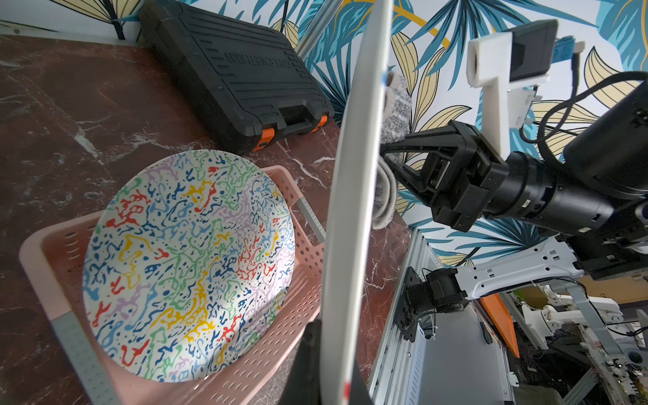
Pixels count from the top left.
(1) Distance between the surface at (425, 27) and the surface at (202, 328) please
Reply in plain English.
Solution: From the surface at (425, 27) to the surface at (202, 328) it is 811 mm.
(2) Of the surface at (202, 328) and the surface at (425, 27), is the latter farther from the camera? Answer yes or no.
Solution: Yes.
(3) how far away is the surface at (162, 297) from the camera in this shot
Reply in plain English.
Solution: Relative to the camera, the surface at (162, 297) sits at a depth of 239 mm.
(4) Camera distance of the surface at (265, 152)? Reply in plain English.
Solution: The estimated depth of the surface at (265, 152) from the camera is 505 mm.
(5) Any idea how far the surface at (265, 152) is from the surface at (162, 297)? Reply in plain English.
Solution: The real-world distance between the surface at (265, 152) and the surface at (162, 297) is approximately 333 mm.
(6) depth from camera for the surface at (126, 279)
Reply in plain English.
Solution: The photo places the surface at (126, 279) at a depth of 216 mm.
